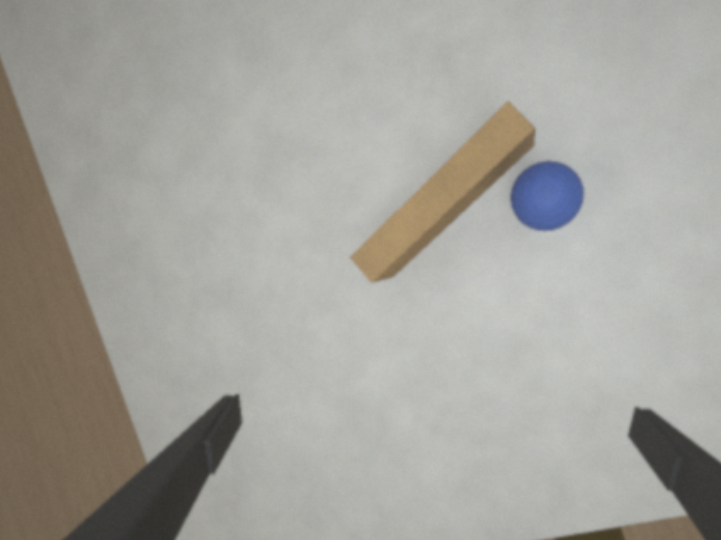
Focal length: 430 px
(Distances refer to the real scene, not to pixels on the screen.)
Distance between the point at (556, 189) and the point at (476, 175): 7.1 cm
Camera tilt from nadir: 23°
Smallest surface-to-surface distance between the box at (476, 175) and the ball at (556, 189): 1.6 cm
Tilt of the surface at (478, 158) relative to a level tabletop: 0°
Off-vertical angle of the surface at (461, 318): 90°
